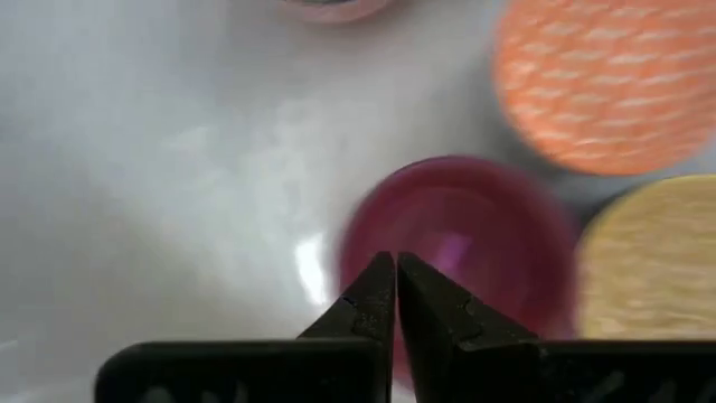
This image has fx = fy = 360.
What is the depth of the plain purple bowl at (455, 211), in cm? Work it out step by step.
Real span ≈ 13.9 cm
Opposite edges: (356, 209), (572, 263)
Apparent span = √((572 − 356)² + (263 − 209)²) = 223 px
Distance = focal length × real span / apparent span = 360 × 13.9 / 223 = 22.4 cm
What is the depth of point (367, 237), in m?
0.243
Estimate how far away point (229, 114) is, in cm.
25.8
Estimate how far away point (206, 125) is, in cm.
25.9
